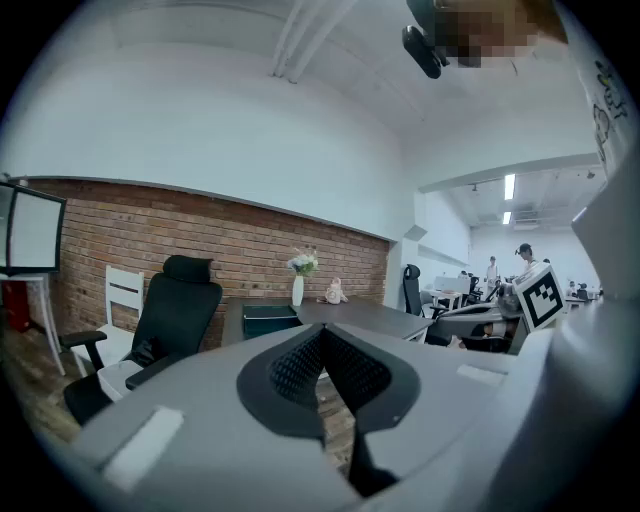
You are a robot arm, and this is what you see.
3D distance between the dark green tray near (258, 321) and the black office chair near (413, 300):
158.7 cm.
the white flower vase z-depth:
102.3 cm.
